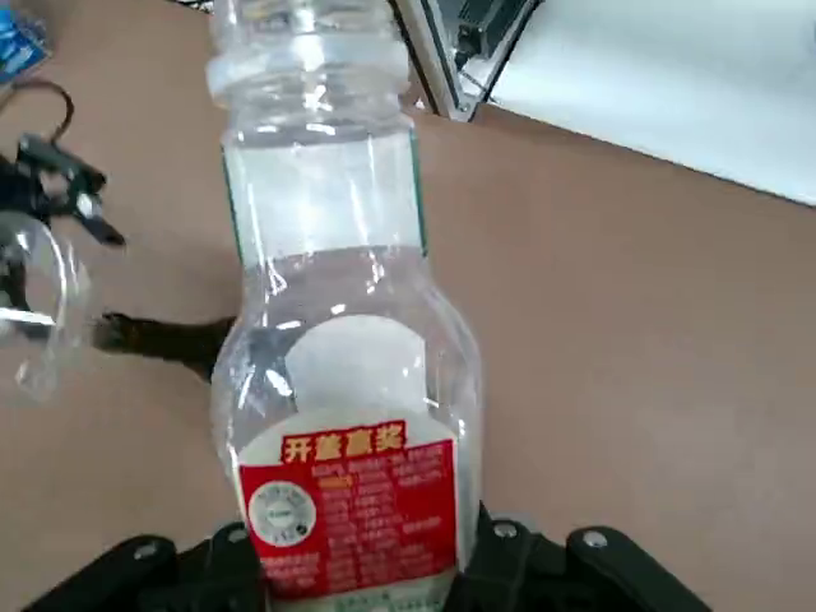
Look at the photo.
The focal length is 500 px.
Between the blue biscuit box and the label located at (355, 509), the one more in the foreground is the label.
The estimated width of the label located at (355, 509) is 38 millimetres.
